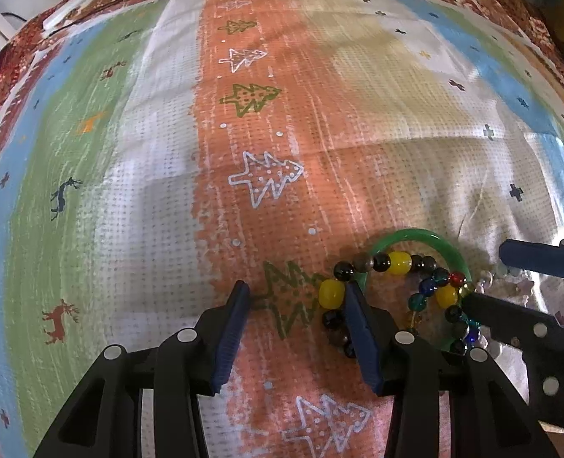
Tell me which of the spot at (266, 332) and the spot at (354, 123) is more distant from the lens.

the spot at (354, 123)

Please determine how far apart the spot at (303, 199) and the spot at (244, 117) are. Round it.

around 0.07 m

which is deeper the spot at (303, 330) or the spot at (244, 117)

the spot at (244, 117)

What depth does the camera see the spot at (303, 199) at? Round it.

around 0.14 m

